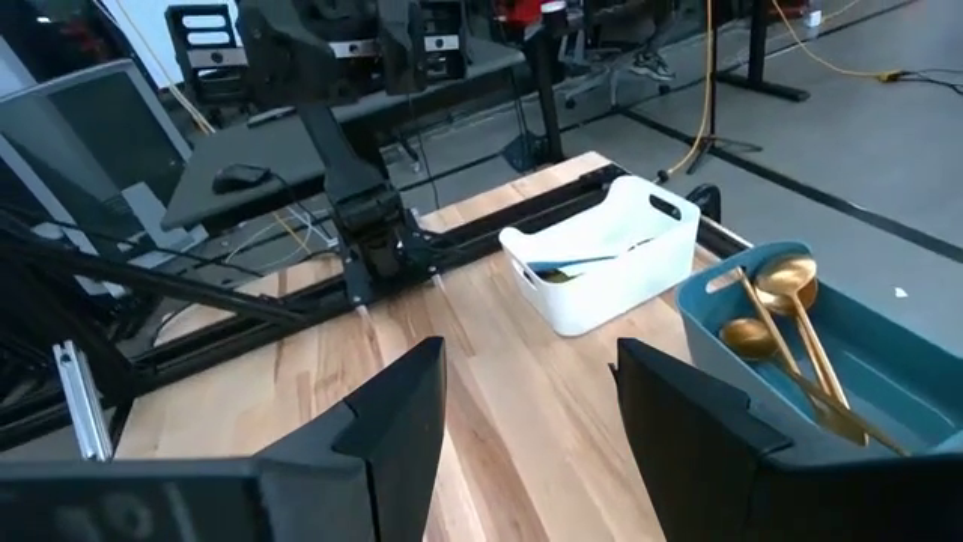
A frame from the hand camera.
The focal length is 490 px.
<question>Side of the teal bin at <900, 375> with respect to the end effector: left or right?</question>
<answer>Confirmed: right.</answer>
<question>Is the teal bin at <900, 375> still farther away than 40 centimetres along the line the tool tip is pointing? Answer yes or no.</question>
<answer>no</answer>
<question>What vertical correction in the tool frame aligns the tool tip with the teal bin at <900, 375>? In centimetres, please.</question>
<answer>Nudge it 16 centimetres down.</answer>
